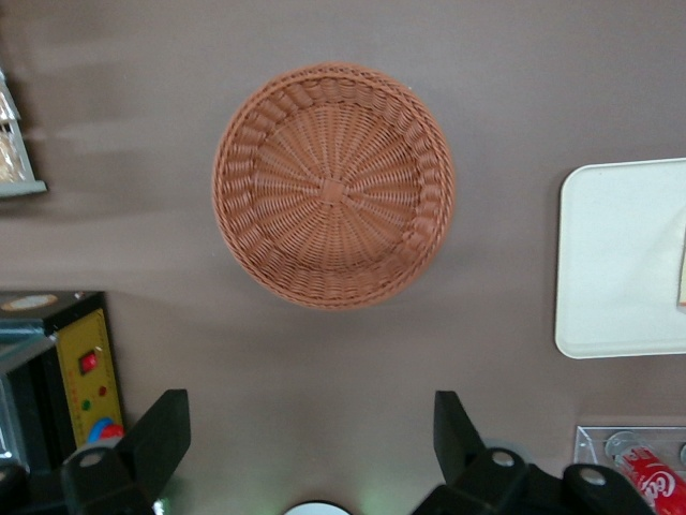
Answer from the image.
How far must the fingertips go to be at the basket at (333, 186)?
Answer: approx. 40.6 centimeters
